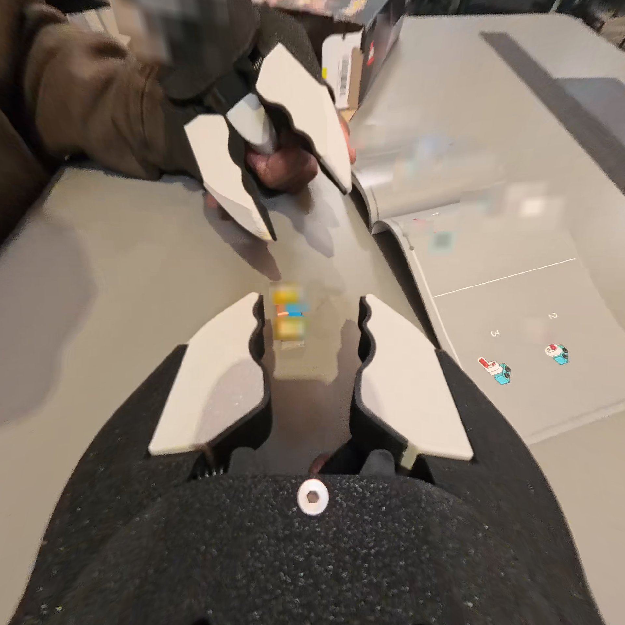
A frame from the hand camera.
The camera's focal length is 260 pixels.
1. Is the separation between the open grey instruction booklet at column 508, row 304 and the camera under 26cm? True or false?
true
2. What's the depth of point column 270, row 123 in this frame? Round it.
19cm
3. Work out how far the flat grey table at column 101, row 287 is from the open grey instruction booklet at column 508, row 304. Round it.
30cm
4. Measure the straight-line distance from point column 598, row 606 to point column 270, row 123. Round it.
32cm
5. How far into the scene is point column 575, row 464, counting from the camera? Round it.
14cm
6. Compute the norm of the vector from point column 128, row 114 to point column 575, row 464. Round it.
40cm
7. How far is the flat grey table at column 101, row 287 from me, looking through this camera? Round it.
21cm
